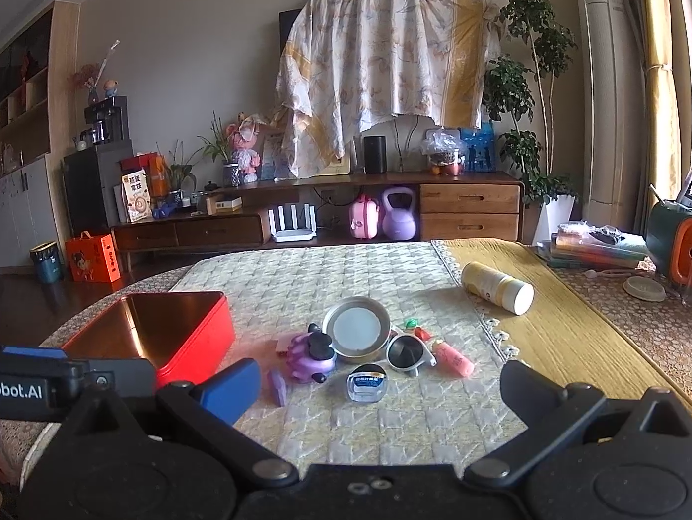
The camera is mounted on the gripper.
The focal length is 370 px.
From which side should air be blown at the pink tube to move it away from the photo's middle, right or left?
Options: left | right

left

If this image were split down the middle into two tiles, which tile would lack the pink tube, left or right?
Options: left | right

left

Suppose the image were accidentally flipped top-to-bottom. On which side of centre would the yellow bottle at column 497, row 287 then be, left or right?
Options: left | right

right

